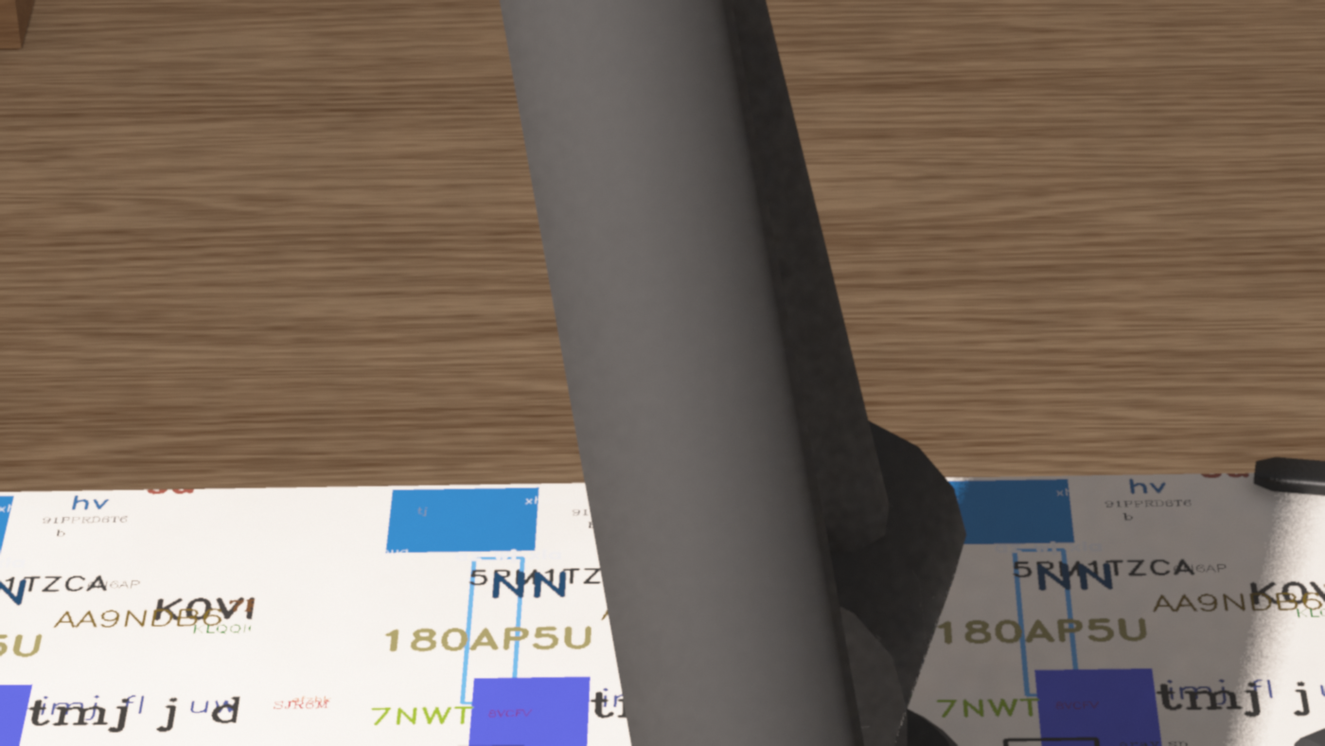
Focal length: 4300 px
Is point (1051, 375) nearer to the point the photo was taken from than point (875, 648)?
No
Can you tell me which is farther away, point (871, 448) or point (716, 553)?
point (871, 448)
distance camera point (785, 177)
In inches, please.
41.6
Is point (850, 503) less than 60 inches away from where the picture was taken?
Yes
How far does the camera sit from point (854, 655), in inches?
43.1
